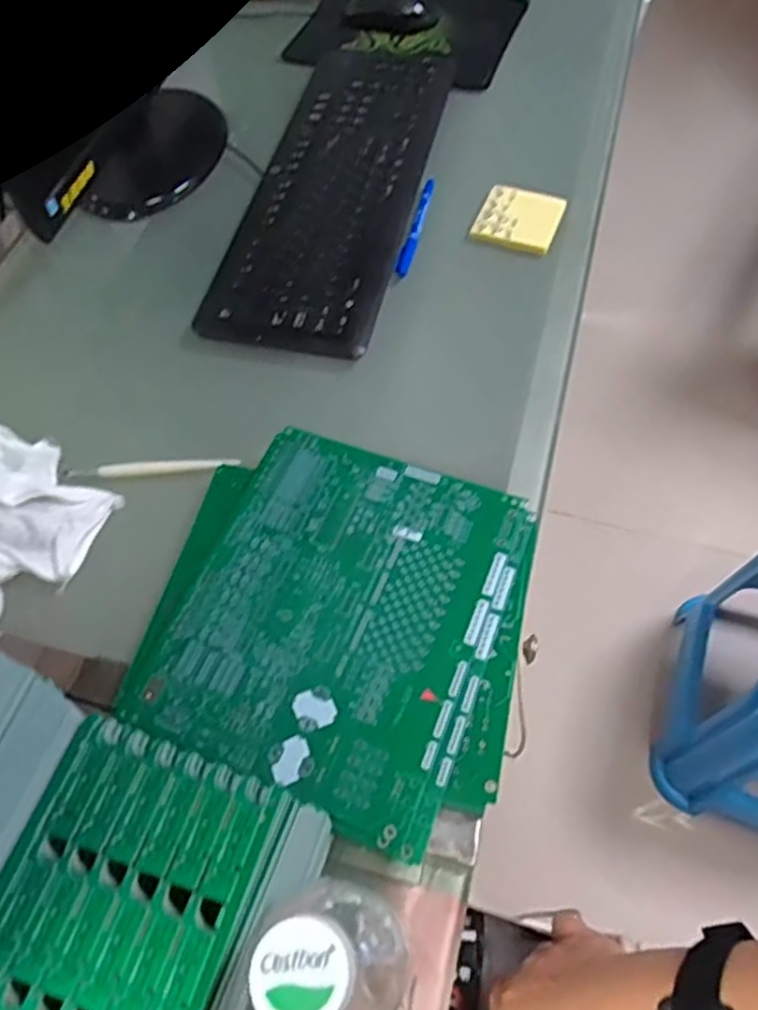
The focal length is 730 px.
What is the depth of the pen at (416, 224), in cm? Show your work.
Opposite edges: (434, 179), (397, 280)
Real size parallel to the image plane ≈ 10.7 cm
Apparent size = √((434 - 397)² + (280 - 179)²) = 108 px
Distance = focal length × real size / apparent size = 730 × 10.7 / 108 = 72.3 cm
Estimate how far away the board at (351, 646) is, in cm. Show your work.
Opposite edges: (148, 626), (500, 778)
Real size parallel to the image plane ≈ 26.4 cm
Apparent size = √((500 - 148)² + (778 - 626)²) = 383 px
Distance = focal length × real size / apparent size = 730 × 26.4 / 383 = 50.3 cm
